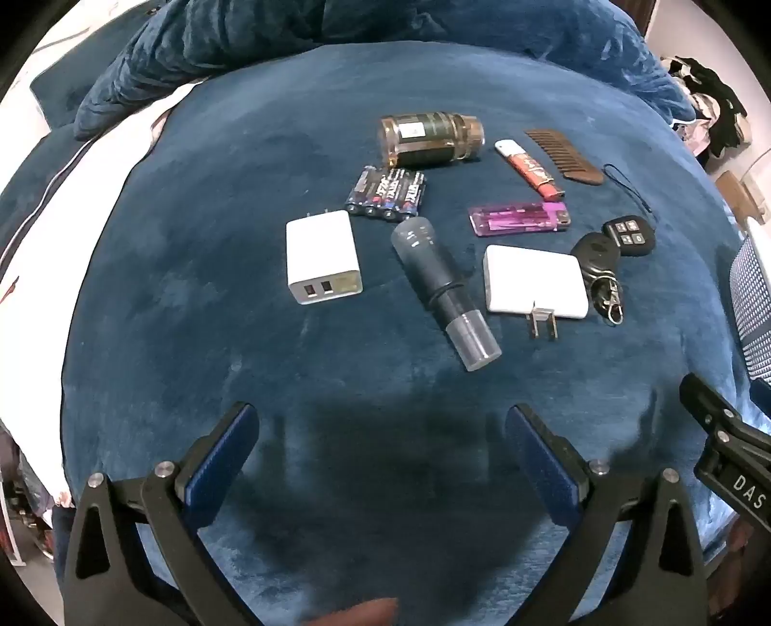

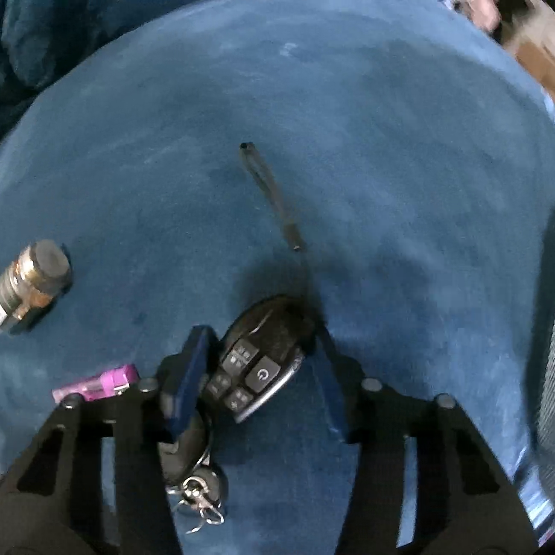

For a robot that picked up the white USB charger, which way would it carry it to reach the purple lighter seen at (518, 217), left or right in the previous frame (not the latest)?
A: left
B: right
B
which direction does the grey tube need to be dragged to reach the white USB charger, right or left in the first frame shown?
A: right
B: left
B
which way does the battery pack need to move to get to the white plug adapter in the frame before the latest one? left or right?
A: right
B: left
A
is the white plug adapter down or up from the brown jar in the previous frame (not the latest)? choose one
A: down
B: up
A
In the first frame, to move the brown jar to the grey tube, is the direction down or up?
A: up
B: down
B
